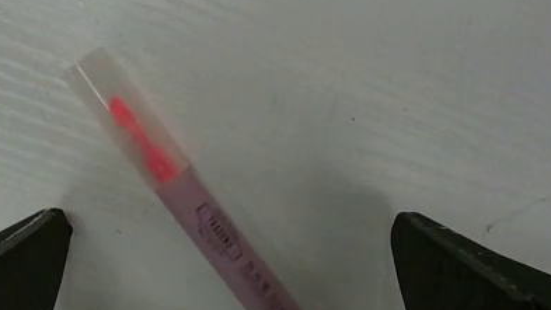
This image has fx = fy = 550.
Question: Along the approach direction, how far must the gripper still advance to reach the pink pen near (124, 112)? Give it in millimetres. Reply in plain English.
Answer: The approach-axis offset between the TCP and the pink pen near (124, 112) is 22 mm.

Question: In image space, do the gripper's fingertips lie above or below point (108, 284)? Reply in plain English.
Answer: In the image, the gripper's fingertips are above point (108, 284).

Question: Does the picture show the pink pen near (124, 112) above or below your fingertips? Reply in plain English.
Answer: The pink pen near (124, 112) appears above the fingertips in the picture.

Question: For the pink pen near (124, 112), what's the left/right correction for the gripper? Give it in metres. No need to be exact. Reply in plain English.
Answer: The TCP must translate sideways to align with the pink pen near (124, 112), by 0.03 m to the left.

